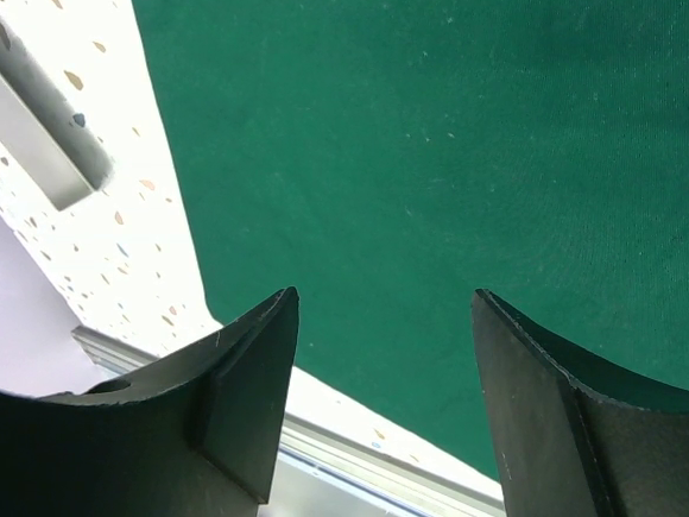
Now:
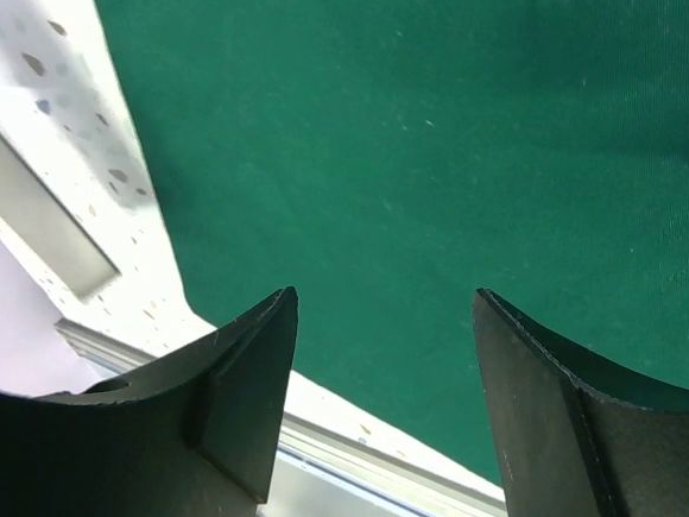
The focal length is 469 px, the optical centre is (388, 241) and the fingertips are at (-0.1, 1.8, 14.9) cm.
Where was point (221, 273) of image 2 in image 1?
[243, 279]
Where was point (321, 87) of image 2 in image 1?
[350, 102]
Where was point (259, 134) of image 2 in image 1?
[288, 146]
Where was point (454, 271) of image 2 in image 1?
[472, 275]
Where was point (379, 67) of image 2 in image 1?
[405, 84]
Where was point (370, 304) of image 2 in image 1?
[389, 308]
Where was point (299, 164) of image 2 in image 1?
[326, 174]
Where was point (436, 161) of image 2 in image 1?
[457, 170]
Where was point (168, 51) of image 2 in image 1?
[204, 68]
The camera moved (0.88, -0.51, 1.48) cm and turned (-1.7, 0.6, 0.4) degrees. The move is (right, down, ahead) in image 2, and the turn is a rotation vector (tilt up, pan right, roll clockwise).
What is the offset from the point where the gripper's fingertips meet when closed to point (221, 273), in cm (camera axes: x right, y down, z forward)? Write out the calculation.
Same point in image 1: (243, 279)
Lens distortion: small
Without the rotation = (243, 279) rotated by (1.7, -0.6, -0.4) degrees = (238, 266)
Parallax in x = 238 − 221 = 17 px
Pixels from centre = 238 − 388 = -150 px
Depth = (focal length × move right − pixels from centre × move ahead) ÷ parallax = (469 × 0.88 − (-150) × 1.48) ÷ 17 = (412.72 − (-222)) ÷ 17 = 634.72 ÷ 17 = 37.3 cm
Right of the camera = (x − centre x) × depth ÷ focal length = (221 − 388) × 37.3 ÷ 469 = -13.3 cm
Down from the camera = (y − centre y) × depth ÷ focal length = (273 − 241) × 37.3 ÷ 469 = 2.5 cm
Offset = (right, down, depth) − fingertips = (-13.3, 2.5, 37.3) − (-0.1, 1.8, 14.9) = (-13.2, 0.7, 22.4) cm
If I closed now, would that point be between the fingertips? no
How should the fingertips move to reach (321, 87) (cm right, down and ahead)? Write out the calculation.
Same point in image 1: (350, 102)
Lens distortion: small
Without the rotation = (350, 102) rotated by (1.7, -0.6, -0.4) degrees = (344, 87)
Parallax in x = 344 − 321 = 23 px
Pixels from centre = 344 − 388 = -44 px
Depth = (focal length × move right − pixels from centre × move ahead) ÷ parallax = (469 × 0.88 − (-44) × 1.48) ÷ 23 = (412.72 − (-65.12)) ÷ 23 = 477.84 ÷ 23 = 20.8 cm
Right of the camera = (x − centre x) × depth ÷ focal length = (321 − 388) × 20.8 ÷ 469 = -3.0 cm
Down from the camera = (y − centre y) × depth ÷ focal length = (87 − 241) × 20.8 ÷ 469 = -6.8 cm
Offset = (right, down, depth) − fingertips = (-3.0, -6.8, 20.8) − (-0.1, 1.8, 14.9) = (-2.9, -8.6, 5.9) cm
If I closed now, would that point be between the fingertips? no
